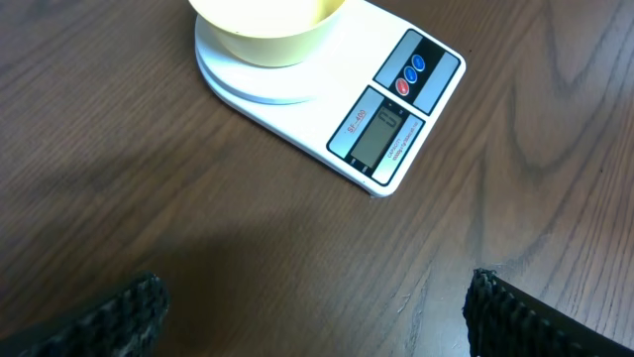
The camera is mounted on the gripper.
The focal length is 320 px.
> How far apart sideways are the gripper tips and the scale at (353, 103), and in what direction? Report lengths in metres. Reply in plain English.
To be in line with the scale at (353, 103), the fingertips should slide 0.027 metres right.
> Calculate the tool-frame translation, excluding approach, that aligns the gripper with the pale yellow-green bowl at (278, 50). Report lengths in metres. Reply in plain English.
The in-plane displacement from the gripper axis to the pale yellow-green bowl at (278, 50) amounts to 0.026 metres left and 0.055 metres up.
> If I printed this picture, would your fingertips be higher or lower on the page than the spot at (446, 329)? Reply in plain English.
The fingertips are higher in the picture.
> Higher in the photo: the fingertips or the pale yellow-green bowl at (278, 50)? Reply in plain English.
In the photo, the pale yellow-green bowl at (278, 50) appears higher than the fingertips.
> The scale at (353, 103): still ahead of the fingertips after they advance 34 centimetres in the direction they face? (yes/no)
No
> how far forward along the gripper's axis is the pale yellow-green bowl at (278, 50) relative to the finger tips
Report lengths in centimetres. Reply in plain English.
The fingertips would come level with the pale yellow-green bowl at (278, 50) after a forward move of 16.1 centimetres.
